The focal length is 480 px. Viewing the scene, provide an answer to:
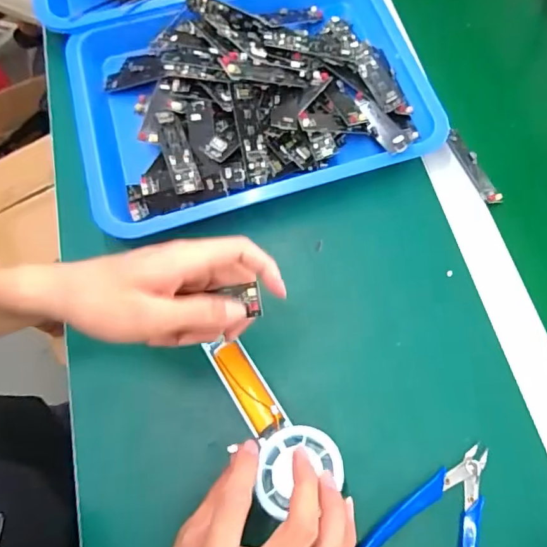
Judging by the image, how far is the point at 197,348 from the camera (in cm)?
43.0

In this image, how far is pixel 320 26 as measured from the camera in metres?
0.526

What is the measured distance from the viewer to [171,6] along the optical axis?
0.516 metres

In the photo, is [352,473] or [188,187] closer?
[352,473]

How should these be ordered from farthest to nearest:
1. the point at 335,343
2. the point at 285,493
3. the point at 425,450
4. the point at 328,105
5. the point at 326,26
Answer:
the point at 326,26
the point at 328,105
the point at 335,343
the point at 425,450
the point at 285,493

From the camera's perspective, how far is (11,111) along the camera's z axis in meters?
1.243

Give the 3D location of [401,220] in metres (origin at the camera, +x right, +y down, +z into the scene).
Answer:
(0.120, -0.050, 0.425)

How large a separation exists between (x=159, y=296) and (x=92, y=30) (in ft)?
1.202

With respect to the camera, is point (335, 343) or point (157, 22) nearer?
point (335, 343)

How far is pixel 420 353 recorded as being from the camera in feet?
1.319

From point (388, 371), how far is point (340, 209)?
0.149 m

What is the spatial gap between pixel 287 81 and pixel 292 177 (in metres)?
0.098

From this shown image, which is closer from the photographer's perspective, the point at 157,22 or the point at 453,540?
the point at 453,540

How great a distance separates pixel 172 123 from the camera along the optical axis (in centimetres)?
45.3

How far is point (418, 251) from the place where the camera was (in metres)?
0.421

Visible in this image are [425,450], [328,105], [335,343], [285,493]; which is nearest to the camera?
[285,493]

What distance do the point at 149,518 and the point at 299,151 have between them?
318 mm

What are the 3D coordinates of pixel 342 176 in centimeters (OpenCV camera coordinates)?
(6.6, -8.8, 42.5)

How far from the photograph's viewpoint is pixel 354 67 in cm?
48.1

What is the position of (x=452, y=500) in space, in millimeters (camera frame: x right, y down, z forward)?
(135, 167, 347)

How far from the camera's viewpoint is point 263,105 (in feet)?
1.470

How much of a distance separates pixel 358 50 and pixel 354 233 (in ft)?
0.664

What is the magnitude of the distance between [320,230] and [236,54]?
180mm
